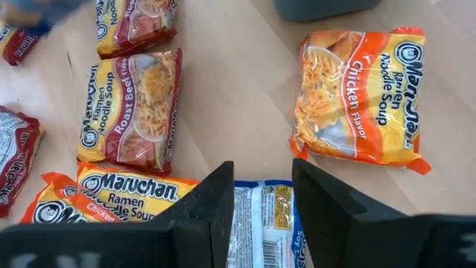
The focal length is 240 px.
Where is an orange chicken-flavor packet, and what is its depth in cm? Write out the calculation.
Location: (360, 97)
Opposite edges: (356, 31), (360, 162)
Span in the image = sqrt((360 - 356)^2 + (162 - 31)^2) = 131 px
Real span: about 12.0 cm
Distance from the camera = focal length * real span / span in the image = 240 * 12.0 / 131 = 22.0 cm
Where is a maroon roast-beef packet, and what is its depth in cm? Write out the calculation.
Location: (134, 112)
Opposite edges: (123, 163), (137, 54)
Span in the image = sqrt((137 - 123)^2 + (163 - 54)^2) = 110 px
Real span: about 11.9 cm
Distance from the camera = focal length * real span / span in the image = 240 * 11.9 / 110 = 26.0 cm
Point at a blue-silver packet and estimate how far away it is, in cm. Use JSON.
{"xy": [262, 216], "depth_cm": 20.1}
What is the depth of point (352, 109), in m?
0.203
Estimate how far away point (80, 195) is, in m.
0.198
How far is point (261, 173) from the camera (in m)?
0.241
